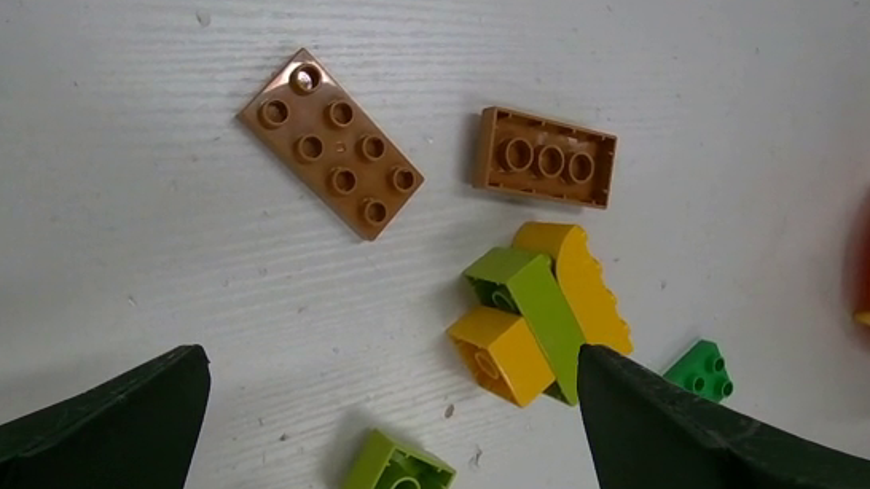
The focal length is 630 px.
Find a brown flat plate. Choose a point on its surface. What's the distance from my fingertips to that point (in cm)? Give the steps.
Where the fingertips would meet: at (387, 359), depth ≈ 14.9 cm
Brown flat plate: at (332, 144), depth ≈ 21.5 cm
Ahead = object depth − fingertip depth = 21.5 − 14.9 = 6.6 cm
Right of the fingertips ≈ -2.2 cm
Down from the fingertips ≈ -6.7 cm
Straight-line distance = √(ahead² + right² + down²) = √(6.6² + (-2.2)² + (-6.7)²) = 9.7 cm
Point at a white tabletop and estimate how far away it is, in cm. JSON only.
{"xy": [90, 91], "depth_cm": 18.9}
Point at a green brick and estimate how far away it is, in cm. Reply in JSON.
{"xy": [700, 371], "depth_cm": 31.6}
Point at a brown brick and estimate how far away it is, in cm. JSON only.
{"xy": [544, 156], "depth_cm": 25.8}
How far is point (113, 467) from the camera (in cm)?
10.5
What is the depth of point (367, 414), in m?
0.246
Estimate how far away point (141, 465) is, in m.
0.115
